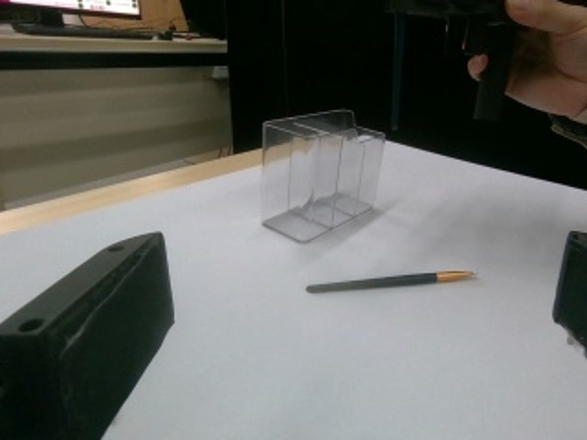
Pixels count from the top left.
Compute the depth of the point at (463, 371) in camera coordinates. 238 mm
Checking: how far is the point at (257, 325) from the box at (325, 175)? 149 mm
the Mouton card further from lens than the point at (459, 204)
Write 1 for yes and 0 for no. not in frame
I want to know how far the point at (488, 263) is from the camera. 355 mm
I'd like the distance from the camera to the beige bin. not in the image
